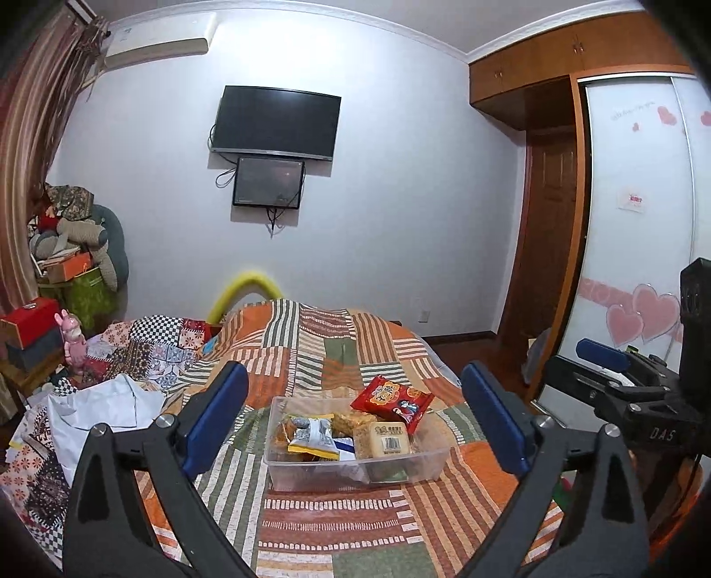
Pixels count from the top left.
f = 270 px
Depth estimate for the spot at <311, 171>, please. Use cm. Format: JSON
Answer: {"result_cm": 151}
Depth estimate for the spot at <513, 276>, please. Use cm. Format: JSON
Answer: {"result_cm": 212}
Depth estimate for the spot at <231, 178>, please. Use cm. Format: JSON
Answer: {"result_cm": 137}
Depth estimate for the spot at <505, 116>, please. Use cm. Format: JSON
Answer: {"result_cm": 169}
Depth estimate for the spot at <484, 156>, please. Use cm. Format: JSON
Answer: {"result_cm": 185}
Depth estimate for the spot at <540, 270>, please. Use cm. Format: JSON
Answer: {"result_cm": 183}
